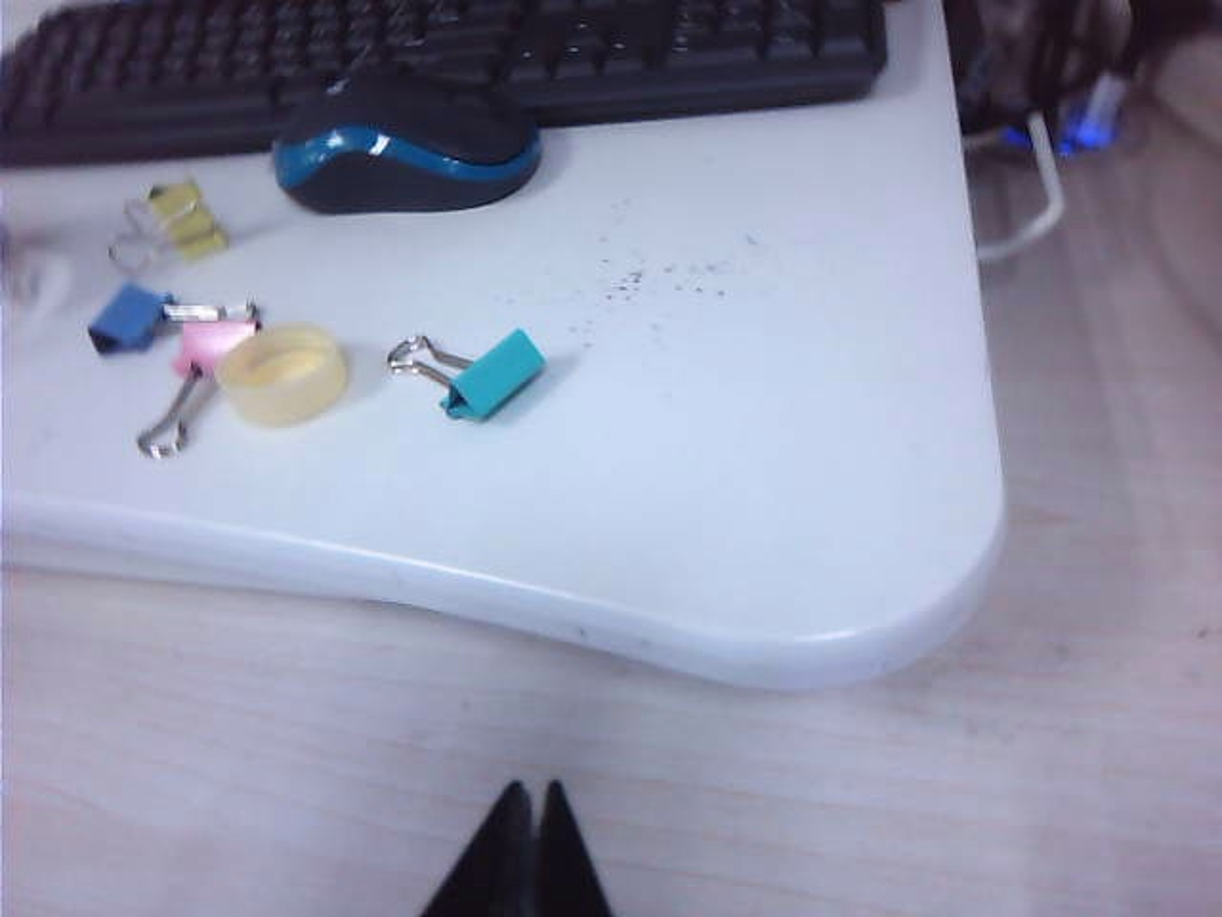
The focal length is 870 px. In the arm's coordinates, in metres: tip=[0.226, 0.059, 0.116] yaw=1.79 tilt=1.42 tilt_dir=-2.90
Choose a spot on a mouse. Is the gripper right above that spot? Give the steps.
Mouse: at (388, 142)
Spot straight below the gripper: below the image
Gap right in the image ≈ -0.077 m
Gap up in the image ≈ 0.247 m
Image right, in the arm's axes = (cos(yaw), sin(yaw)) = (cos(1.79), sin(1.79)) = (-0.217, 0.976)
Image up, in the arm's axes = (-sin(yaw), cos(yaw)) = (-0.976, -0.217)
Move = gap right × image right + gap up × image up = -0.077 × (-0.217, 0.976) + 0.247 × (-0.976, -0.217) = (-0.224, -0.129) m
Goal = tip + move = (0.226, 0.059) + (-0.224, -0.129) = (0.002, -0.070) m
Length of the move = √((-0.224)² + (-0.129)²) = 0.258 m
Lined up (within 0.02 m)? 0.258 ≥ 0.02, so no
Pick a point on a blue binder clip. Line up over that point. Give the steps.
Blue binder clip: at (489, 381)
Spot straight below the gripper: below the image
Gap right in the image ≈ -0.033 m
Gap up in the image ≈ 0.133 m
Image right, in the arm's axes = (cos(yaw), sin(yaw)) = (cos(1.79), sin(1.79)) = (-0.217, 0.976)
Image up, in the arm's axes = (-sin(yaw), cos(yaw)) = (-0.976, -0.217)
Move = gap right × image right + gap up × image up = -0.033 × (-0.217, 0.976) + 0.133 × (-0.976, -0.217) = (-0.123, -0.061) m
Goal = tip + move = (0.226, 0.059) + (-0.123, -0.061) = (0.103, -0.002) m
Length of the move = √((-0.123)² + (-0.061)²) = 0.137 m
Lined up before moving (within 0.02 m)? 0.137 ≥ 0.02, so no
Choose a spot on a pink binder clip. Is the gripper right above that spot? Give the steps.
Pink binder clip: at (205, 339)
Spot straight below the gripper: below the image
Gap right in the image ≈ -0.123 m
Gap up in the image ≈ 0.169 m
Image right, in the arm's axes = (cos(yaw), sin(yaw)) = (cos(1.79), sin(1.79)) = (-0.217, 0.976)
Image up, in the arm's axes = (-sin(yaw), cos(yaw)) = (-0.976, -0.217)
Move = gap right × image right + gap up × image up = -0.123 × (-0.217, 0.976) + 0.169 × (-0.976, -0.217) = (-0.138, -0.157) m
Goal = tip + move = (0.226, 0.059) + (-0.138, -0.157) = (0.088, -0.098) m
Length of the move = √((-0.138)² + (-0.157)²) = 0.209 m
Lined up (within 0.02 m)? 0.209 ≥ 0.02, so no
